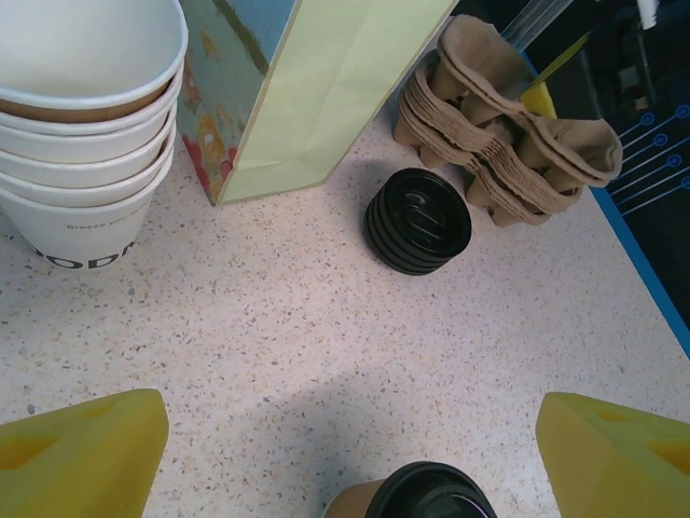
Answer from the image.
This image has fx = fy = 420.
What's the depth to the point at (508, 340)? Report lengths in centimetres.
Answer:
It's roughly 42.6cm from the lens.
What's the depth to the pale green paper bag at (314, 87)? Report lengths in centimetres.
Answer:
It's roughly 25.3cm from the lens.
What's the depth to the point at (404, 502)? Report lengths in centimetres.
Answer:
It's roughly 20.7cm from the lens.
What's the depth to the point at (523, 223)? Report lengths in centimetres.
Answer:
It's roughly 51.9cm from the lens.
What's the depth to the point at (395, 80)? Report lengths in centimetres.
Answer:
It's roughly 28.6cm from the lens.
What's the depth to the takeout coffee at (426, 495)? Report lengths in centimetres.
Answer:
It's roughly 20.7cm from the lens.
